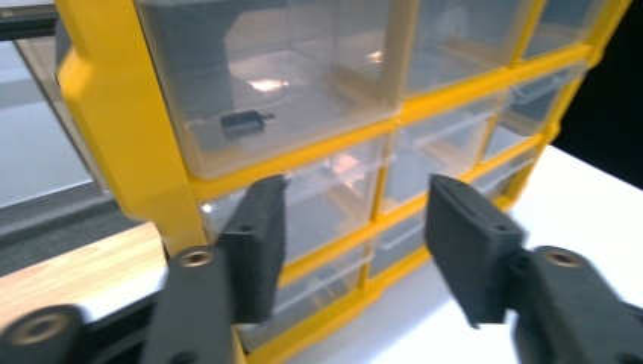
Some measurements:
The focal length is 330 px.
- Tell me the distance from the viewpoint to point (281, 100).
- Somewhere near 135 millimetres.
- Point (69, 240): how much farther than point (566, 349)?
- My estimate is 1086 millimetres.
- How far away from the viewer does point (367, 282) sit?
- 313 millimetres or so.
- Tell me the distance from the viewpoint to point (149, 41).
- Approximately 95 millimetres.
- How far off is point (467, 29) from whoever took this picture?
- Its depth is about 191 millimetres.
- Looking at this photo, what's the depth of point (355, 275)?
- Close to 291 millimetres.
